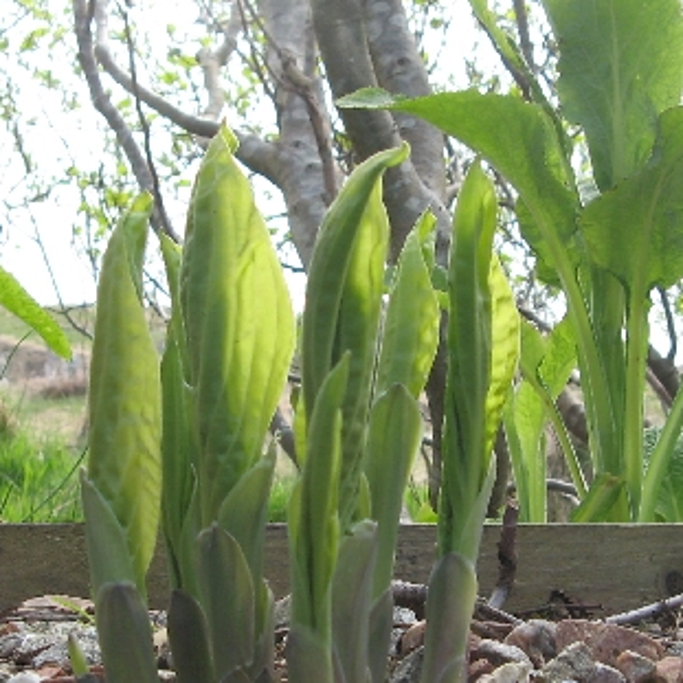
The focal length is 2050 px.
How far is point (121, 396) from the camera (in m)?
0.454
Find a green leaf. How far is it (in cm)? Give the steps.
Location: (231, 323)
Opposite edges: (214, 631), (222, 130)
Apparent span = √((222 - 214)² + (631 - 130)²) = 501 px
True span ≈ 11.0 cm
Depth = focal length · true span / apparent span = 2050 · 11.0 / 501 = 45.0 cm
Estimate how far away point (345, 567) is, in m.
0.432
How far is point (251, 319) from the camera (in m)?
0.457
